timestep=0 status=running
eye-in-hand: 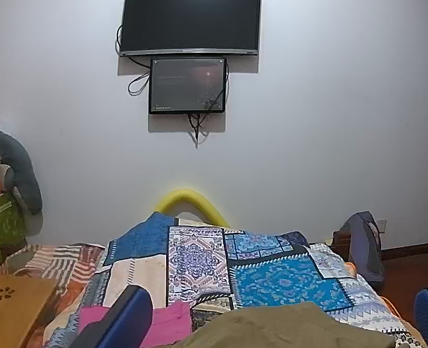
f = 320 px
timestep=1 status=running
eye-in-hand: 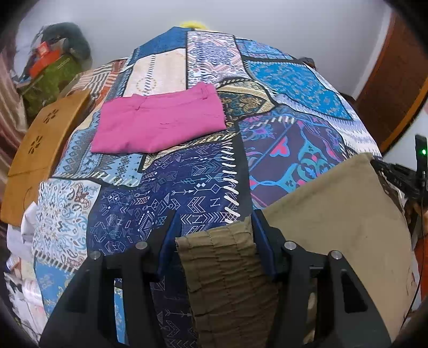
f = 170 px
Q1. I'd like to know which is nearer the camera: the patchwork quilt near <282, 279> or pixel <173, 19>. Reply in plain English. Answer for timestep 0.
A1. From the camera's viewpoint, the closer of the patchwork quilt near <282, 279> and pixel <173, 19> is the patchwork quilt near <282, 279>.

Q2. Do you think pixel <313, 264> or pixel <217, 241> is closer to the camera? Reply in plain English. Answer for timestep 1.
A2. Depth-wise, of pixel <313, 264> and pixel <217, 241>, the nearer is pixel <313, 264>.

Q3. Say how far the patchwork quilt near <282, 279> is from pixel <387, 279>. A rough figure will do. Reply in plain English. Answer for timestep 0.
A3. The segment joining the patchwork quilt near <282, 279> and pixel <387, 279> has a length of 1.3 metres.

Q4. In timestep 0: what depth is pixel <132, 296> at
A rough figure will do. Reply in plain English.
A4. The depth of pixel <132, 296> is 0.1 metres.

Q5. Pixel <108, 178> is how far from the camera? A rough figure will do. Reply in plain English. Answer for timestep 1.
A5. The depth of pixel <108, 178> is 0.2 metres.

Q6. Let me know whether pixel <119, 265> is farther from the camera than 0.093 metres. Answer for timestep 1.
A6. no

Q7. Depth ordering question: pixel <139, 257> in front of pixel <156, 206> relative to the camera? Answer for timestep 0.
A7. yes

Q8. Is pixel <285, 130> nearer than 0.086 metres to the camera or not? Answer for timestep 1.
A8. no

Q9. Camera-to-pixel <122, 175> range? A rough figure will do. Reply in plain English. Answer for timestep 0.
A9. The picture puts pixel <122, 175> at a depth of 1.7 metres.

